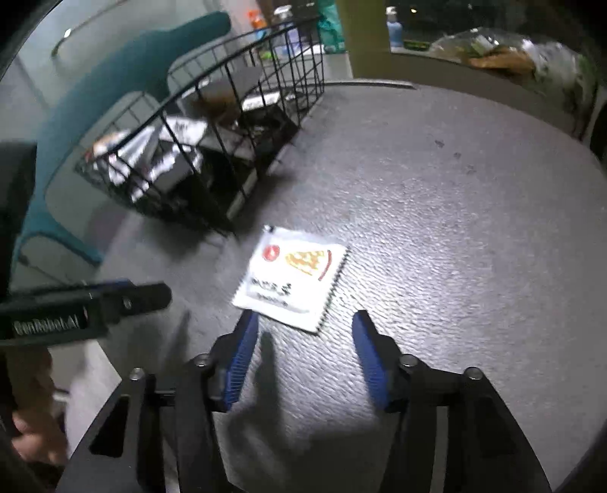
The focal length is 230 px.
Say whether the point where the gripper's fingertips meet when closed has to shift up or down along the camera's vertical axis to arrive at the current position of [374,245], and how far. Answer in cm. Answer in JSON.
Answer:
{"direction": "up", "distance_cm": 4.3}

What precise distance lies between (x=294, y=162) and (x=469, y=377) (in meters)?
0.208

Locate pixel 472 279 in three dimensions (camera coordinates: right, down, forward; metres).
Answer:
(0.106, 0.015, 0.117)

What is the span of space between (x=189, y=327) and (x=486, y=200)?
0.246m

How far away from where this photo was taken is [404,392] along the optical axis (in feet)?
0.207

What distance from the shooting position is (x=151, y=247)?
8.34 inches

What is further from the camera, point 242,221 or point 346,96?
point 346,96

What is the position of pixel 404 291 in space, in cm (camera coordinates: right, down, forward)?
(6.0, 2.1, 12.8)

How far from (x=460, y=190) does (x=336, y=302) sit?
129 millimetres

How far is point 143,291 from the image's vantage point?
120 mm

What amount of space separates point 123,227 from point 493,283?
398mm

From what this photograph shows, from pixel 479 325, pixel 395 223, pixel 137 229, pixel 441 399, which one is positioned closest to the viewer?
pixel 441 399

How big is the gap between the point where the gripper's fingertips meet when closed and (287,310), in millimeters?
17

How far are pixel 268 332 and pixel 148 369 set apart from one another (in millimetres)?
117

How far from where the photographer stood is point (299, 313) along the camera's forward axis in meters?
0.139

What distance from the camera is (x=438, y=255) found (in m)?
0.131

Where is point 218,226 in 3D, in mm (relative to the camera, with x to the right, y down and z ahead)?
(-73, -25, 194)

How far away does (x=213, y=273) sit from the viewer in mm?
172

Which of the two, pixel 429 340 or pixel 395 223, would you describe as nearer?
pixel 429 340

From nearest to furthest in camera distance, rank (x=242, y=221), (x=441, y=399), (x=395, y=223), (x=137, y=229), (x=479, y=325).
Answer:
(x=441, y=399)
(x=479, y=325)
(x=395, y=223)
(x=242, y=221)
(x=137, y=229)

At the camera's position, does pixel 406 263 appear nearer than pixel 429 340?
No

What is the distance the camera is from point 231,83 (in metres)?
0.118

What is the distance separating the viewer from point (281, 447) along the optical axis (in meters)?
0.102

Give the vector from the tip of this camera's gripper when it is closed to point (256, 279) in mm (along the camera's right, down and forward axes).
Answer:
(-33, -20, 30)

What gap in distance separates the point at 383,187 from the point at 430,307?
9.6 cm

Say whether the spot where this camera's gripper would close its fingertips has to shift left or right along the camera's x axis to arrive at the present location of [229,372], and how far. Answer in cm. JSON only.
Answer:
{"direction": "left", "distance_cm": 2.7}

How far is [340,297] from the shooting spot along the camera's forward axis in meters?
0.138
